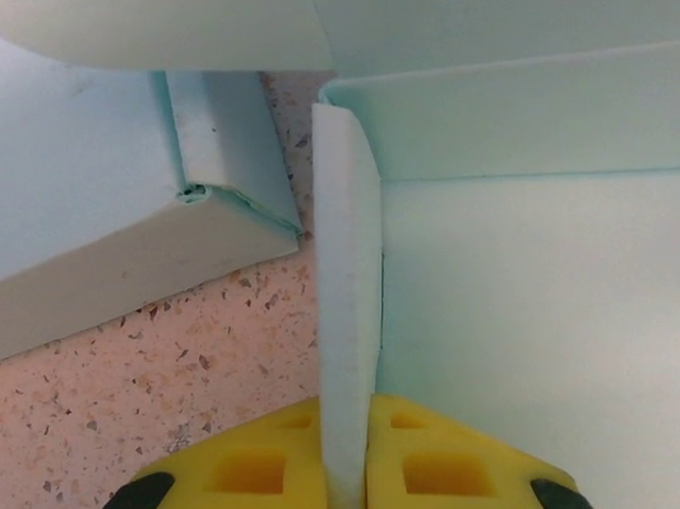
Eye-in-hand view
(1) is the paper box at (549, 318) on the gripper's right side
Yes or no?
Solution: Yes
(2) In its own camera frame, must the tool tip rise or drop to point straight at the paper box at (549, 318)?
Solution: up
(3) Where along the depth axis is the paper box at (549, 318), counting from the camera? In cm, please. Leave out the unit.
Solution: 9.8
